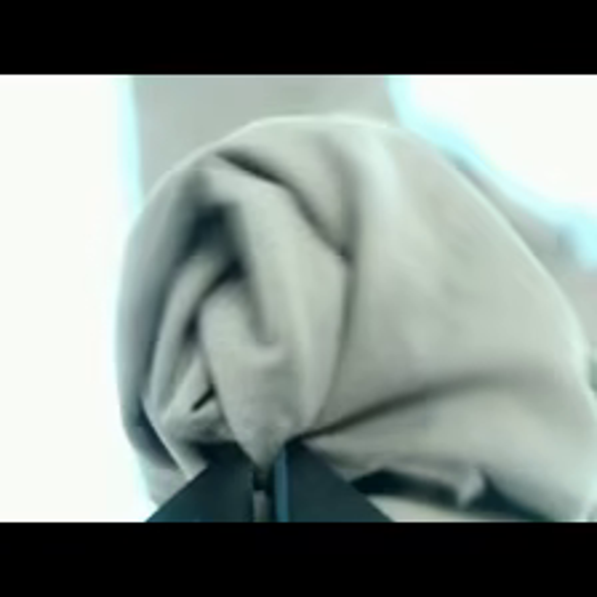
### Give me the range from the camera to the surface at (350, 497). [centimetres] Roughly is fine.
The photo places the surface at (350, 497) at a depth of 14 cm.

